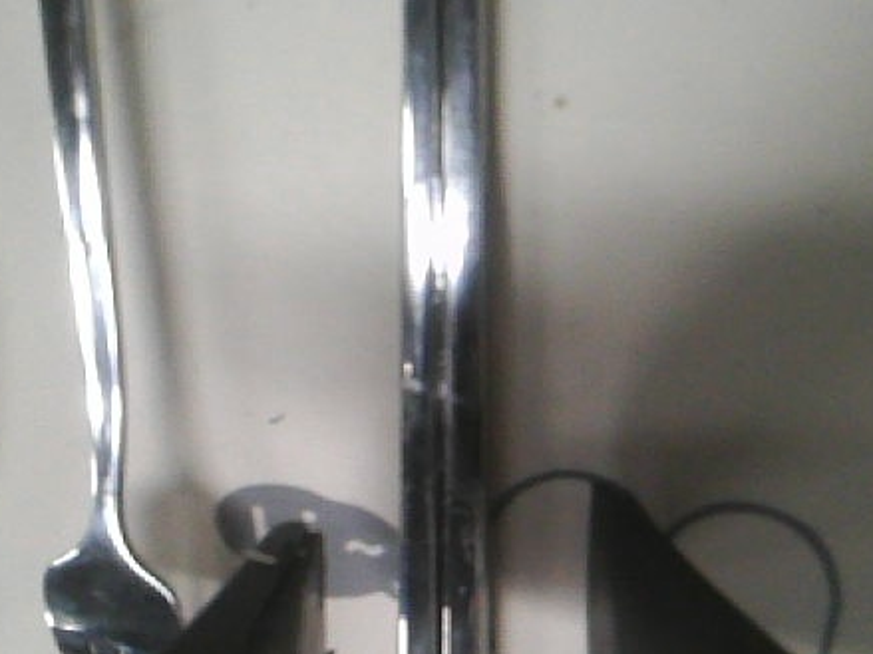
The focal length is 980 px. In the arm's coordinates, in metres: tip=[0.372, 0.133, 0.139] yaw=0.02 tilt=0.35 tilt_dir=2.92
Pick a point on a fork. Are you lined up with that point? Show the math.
Fork: at (110, 607)
Where the gripper would land: (513, 517)
Error right in the picture: about -0.058 m
Error up in the picture: about -0.017 m
Picture right, in the arm's axes = (cos(yaw), sin(yaw)) = (cos(0.02), sin(0.02)) = (1.000, 0.020)
Picture up, in the arm's axes = (-sin(yaw), cos(yaw)) = (-0.020, 1.000)
Move = error right * picture right + error up * picture up = -0.058 * (1.000, 0.020) + (-0.017) * (-0.020, 1.000) = (-0.058, -0.018) m
New position = tip + move = (0.372, 0.133) + (-0.058, -0.018) = (0.314, 0.115) m
Length of the move = sqrt((-0.058)^2 + (-0.018)^2) = 0.061 m
Lined up (within 0.02 m)? 0.061 >= 0.02, so no
